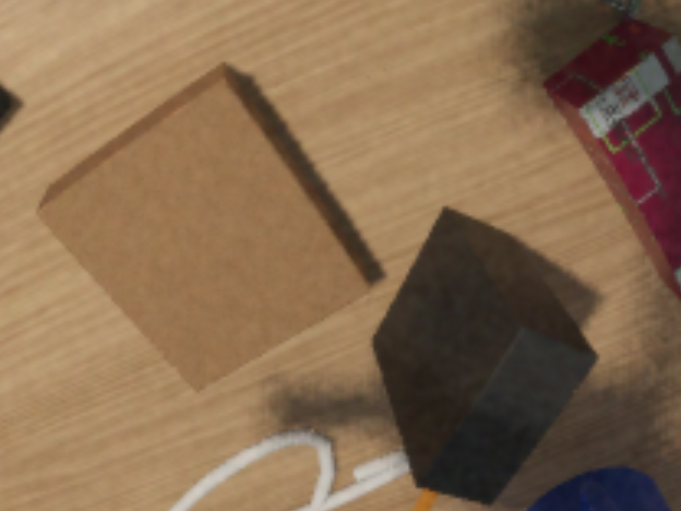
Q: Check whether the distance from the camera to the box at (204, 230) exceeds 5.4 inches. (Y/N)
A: Y
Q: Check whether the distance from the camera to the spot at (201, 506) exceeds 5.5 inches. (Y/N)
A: Y
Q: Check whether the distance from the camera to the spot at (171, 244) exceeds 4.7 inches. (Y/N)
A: Y
